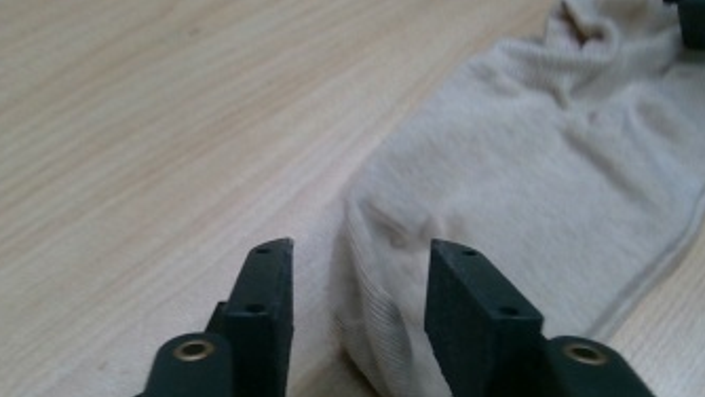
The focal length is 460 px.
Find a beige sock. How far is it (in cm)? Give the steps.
Location: (554, 165)
Edges: (430, 100), (633, 303)
Size in pixels = √((633 - 430)² + (303 - 100)²) = 287 px
True size ≈ 9.9 cm
Depth = focal length · true size / size in pixels = 460 · 9.9 / 287 = 15.9 cm
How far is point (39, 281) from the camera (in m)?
0.14
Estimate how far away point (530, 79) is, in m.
0.18
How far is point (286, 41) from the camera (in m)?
0.20
